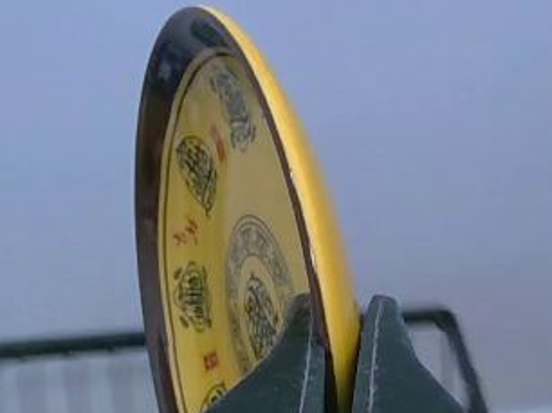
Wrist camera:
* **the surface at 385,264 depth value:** 50.7 cm
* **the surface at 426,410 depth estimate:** 8.5 cm
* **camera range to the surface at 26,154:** 44.0 cm
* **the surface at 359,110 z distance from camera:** 42.5 cm
